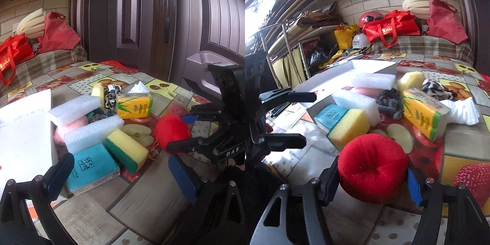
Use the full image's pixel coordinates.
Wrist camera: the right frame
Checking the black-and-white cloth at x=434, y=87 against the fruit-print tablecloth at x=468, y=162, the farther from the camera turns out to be the black-and-white cloth.
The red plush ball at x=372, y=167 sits 93 mm from the camera.
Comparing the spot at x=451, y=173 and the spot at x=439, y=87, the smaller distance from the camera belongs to the spot at x=451, y=173.
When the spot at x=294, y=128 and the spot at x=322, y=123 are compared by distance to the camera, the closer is the spot at x=322, y=123.
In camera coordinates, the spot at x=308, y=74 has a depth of 1110 mm.
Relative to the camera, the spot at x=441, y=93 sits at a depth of 177 mm.
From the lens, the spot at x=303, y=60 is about 986 mm away.
